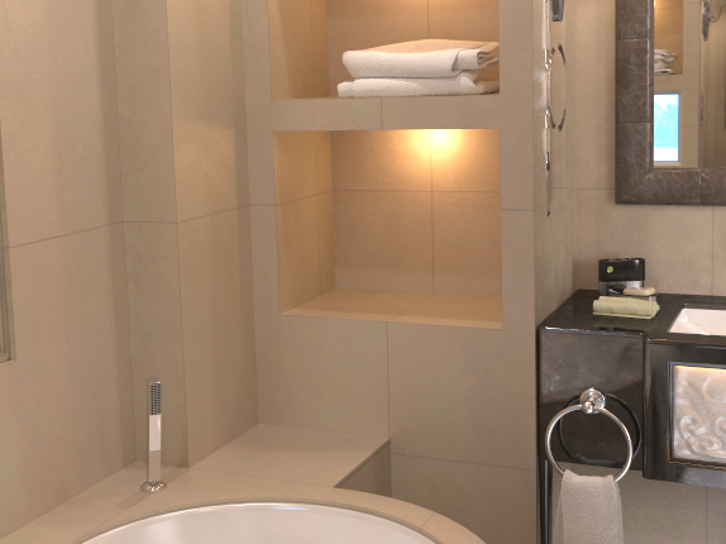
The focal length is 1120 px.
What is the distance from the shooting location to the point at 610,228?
3118 millimetres

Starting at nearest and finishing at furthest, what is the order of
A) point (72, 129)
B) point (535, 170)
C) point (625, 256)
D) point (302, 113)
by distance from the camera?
1. point (72, 129)
2. point (535, 170)
3. point (302, 113)
4. point (625, 256)

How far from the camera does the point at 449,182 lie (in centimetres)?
314

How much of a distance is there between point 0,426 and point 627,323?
147 cm

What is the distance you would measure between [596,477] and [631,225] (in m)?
0.76

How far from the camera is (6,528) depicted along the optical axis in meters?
2.34

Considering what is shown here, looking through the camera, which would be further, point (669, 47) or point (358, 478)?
point (669, 47)

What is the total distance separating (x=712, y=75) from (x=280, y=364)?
53.4 inches

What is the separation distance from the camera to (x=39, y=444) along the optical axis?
7.96 feet

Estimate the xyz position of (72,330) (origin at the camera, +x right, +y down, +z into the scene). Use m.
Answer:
(-0.66, 0.13, 2.52)

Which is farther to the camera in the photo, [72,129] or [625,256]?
[625,256]

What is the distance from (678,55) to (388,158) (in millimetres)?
822

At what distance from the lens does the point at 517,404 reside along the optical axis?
2.78 m

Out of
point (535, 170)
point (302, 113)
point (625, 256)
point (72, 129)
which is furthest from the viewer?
point (625, 256)

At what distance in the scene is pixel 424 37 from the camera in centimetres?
309

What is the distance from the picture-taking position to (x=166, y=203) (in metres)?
2.63

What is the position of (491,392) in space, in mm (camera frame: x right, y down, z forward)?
(314, 296, 2801)

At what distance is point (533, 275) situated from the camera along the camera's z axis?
271cm

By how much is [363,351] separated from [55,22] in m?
1.13

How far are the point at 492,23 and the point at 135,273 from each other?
46.0 inches

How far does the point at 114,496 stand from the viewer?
8.37ft

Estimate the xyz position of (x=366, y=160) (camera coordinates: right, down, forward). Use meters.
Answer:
(0.01, -0.32, 3.22)
